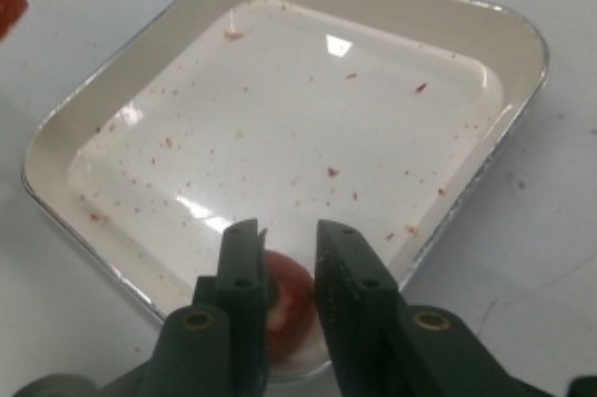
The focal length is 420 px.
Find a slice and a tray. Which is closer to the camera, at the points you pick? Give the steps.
Slice: at (287, 308), depth ~ 9.3 cm
Tray: at (517, 39), depth ~ 13.5 cm
Depths: 9.3 < 13.5
Answer: slice
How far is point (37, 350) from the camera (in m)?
0.142
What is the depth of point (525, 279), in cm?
11.5
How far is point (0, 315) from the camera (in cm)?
15.2
